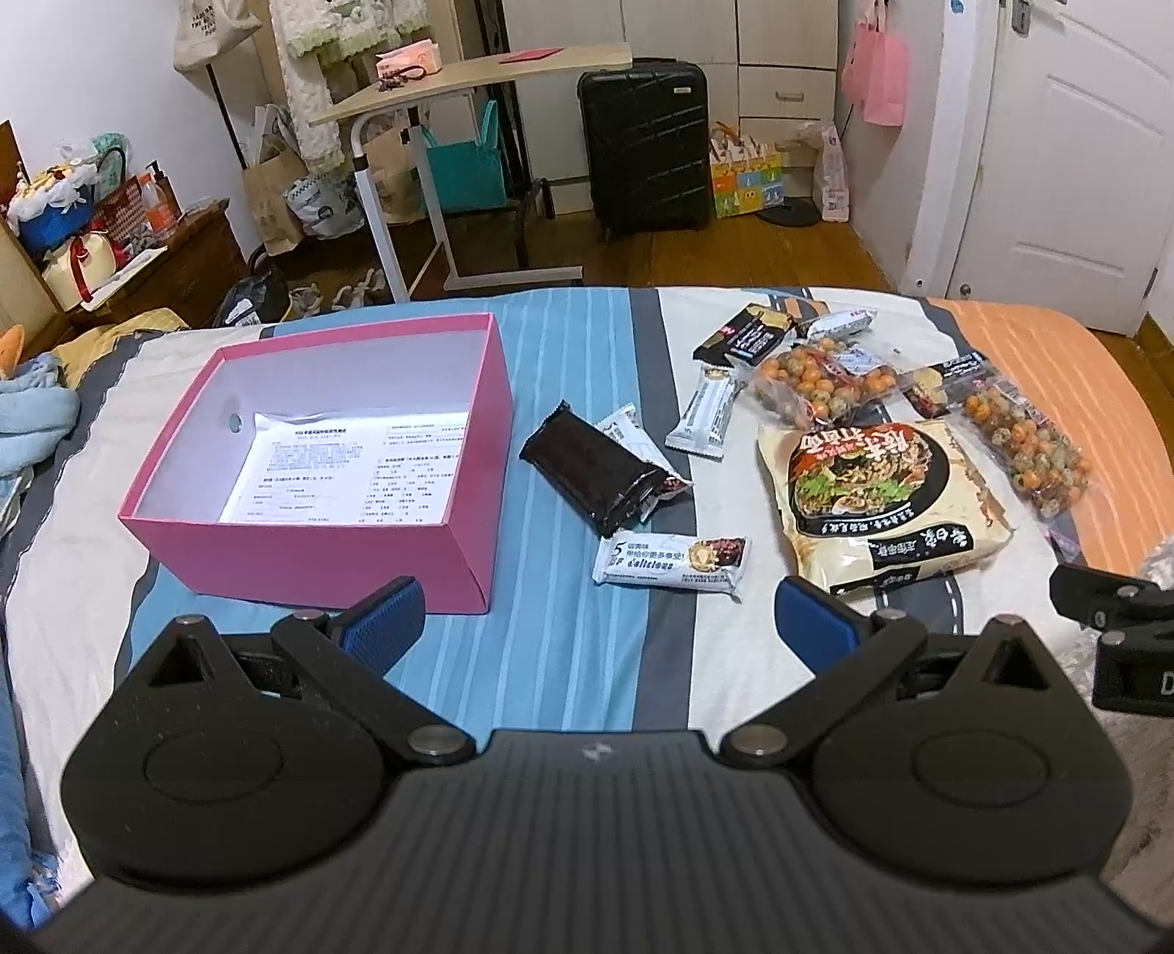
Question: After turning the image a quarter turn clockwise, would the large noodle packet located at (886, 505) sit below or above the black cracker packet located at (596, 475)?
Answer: below

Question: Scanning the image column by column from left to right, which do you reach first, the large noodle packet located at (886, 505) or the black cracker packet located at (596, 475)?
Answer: the black cracker packet

